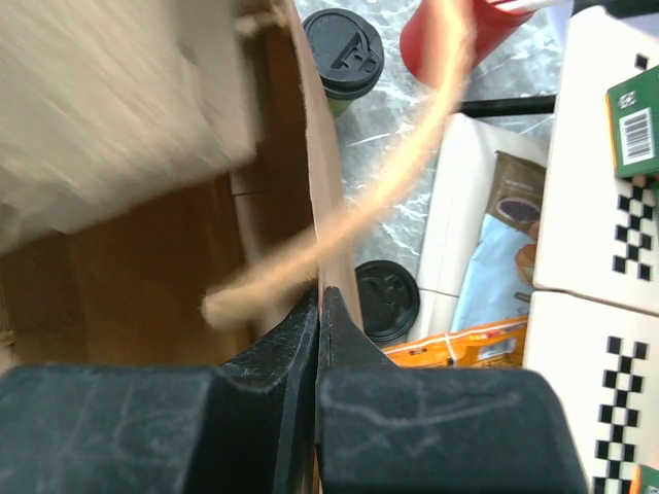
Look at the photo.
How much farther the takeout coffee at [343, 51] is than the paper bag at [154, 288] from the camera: 17.5 centimeters.
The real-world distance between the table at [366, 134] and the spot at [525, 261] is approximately 24.9 centimeters.
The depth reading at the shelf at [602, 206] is 30.4 centimeters.
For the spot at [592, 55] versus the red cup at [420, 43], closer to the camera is the spot at [592, 55].
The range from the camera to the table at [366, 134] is 50.9 centimeters.
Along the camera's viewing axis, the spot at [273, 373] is 7.3 centimeters out.
